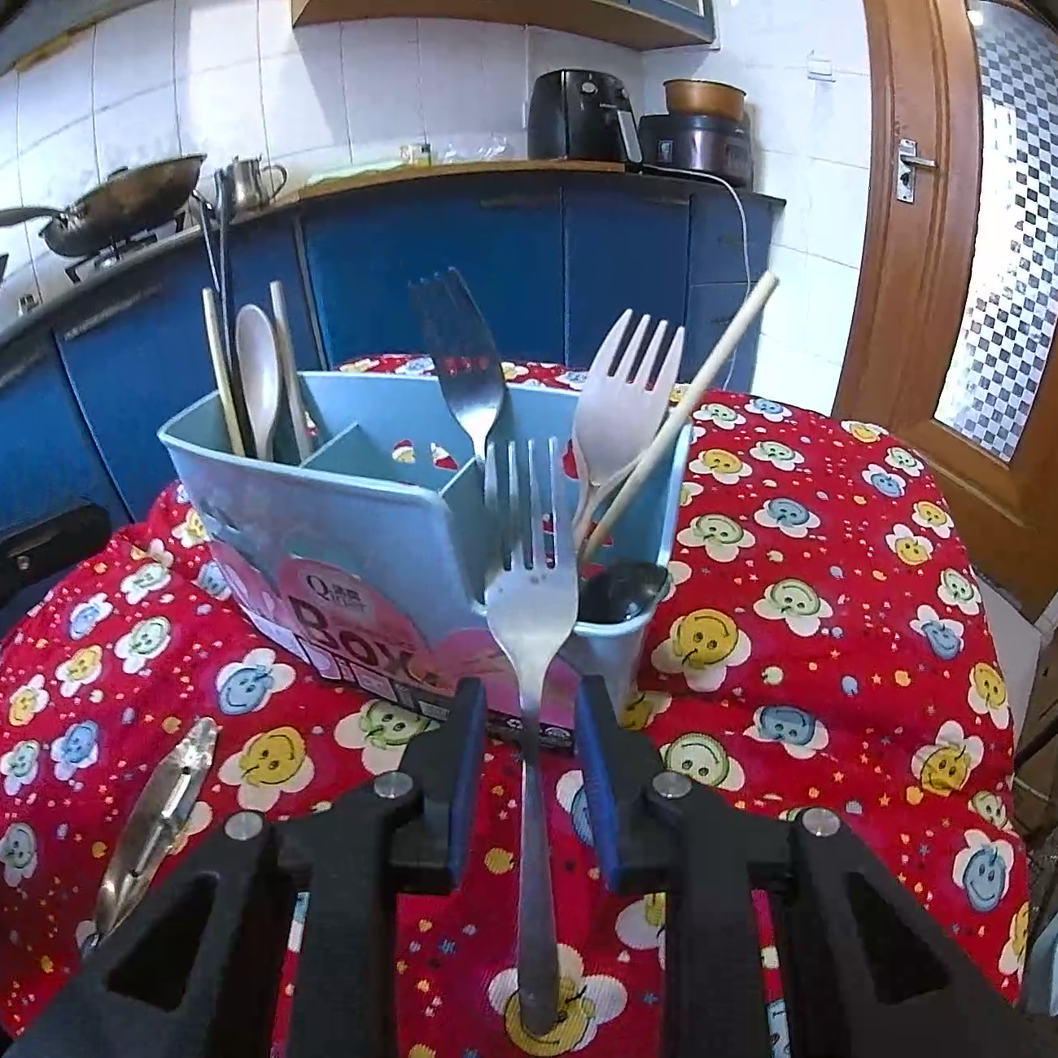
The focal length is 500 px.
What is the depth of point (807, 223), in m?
0.97
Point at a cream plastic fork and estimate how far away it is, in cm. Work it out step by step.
Location: (618, 413)
Edges: (573, 416), (647, 444)
Size in the image = sqrt((647 - 573)**2 + (444 - 416)**2) = 79 px
Real size ~ 2.4 cm
Distance = focal length * real size / size in the image = 500 * 2.4 / 79 = 15.2 cm
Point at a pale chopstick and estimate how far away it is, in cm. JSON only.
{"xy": [749, 310], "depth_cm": 11.0}
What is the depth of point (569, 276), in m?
0.84
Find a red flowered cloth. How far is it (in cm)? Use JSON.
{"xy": [821, 655], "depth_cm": 19.1}
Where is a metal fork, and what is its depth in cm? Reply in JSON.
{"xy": [455, 332], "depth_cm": 14.6}
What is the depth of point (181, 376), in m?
0.55
